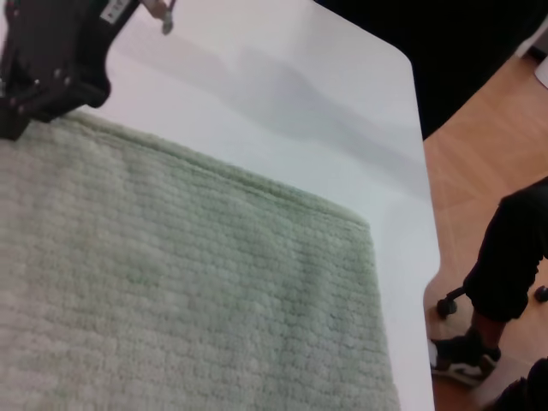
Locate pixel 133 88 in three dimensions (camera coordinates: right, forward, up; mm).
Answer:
(-105, 408, 93)

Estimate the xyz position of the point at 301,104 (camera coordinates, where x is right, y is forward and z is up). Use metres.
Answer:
(0.032, 0.501, 0.098)

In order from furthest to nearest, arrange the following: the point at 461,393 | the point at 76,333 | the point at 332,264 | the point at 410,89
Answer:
the point at 461,393
the point at 410,89
the point at 332,264
the point at 76,333

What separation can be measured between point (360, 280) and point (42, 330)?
213 millimetres

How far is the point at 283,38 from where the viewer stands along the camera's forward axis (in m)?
0.57

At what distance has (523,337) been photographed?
4.988ft

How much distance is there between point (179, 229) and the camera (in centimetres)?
32.7

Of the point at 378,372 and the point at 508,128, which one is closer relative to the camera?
the point at 378,372

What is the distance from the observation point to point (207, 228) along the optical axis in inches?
13.25

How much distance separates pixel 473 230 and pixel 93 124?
154.7 centimetres

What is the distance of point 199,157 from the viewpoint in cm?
37.0

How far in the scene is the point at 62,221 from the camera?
0.30 metres

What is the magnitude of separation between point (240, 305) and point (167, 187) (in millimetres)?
92

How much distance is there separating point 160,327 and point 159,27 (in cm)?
30.4

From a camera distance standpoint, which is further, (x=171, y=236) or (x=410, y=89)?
(x=410, y=89)

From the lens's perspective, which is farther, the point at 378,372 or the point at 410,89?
the point at 410,89

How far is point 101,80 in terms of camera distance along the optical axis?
28.4cm

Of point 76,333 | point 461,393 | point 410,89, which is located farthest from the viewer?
point 461,393

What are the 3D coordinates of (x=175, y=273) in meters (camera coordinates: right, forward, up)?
(-0.055, 0.308, -0.039)

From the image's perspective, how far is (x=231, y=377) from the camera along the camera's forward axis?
0.938ft

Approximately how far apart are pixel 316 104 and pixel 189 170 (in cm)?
20.0

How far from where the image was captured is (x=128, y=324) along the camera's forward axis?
0.913ft

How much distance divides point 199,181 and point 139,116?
0.253 feet
